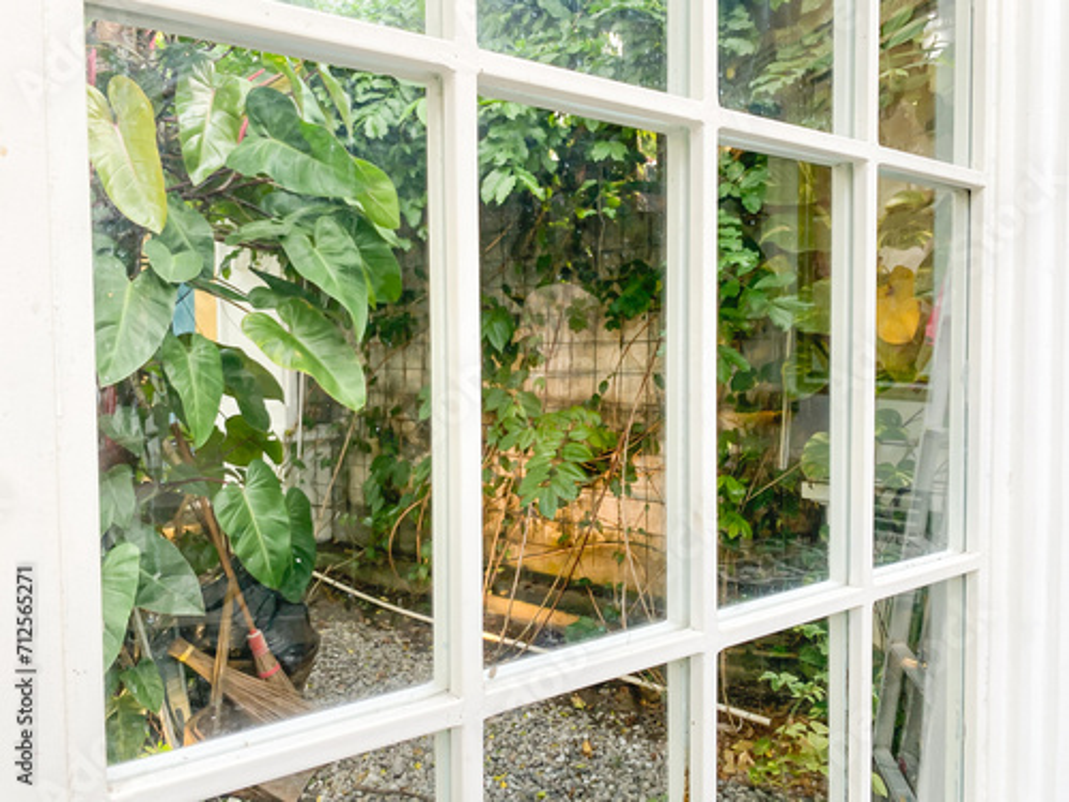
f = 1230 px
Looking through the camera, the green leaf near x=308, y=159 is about 175cm away.
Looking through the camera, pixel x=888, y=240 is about 261cm away.
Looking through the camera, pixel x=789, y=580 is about 239cm away.
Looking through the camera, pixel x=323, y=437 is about 178cm away.
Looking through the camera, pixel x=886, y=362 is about 261cm away.
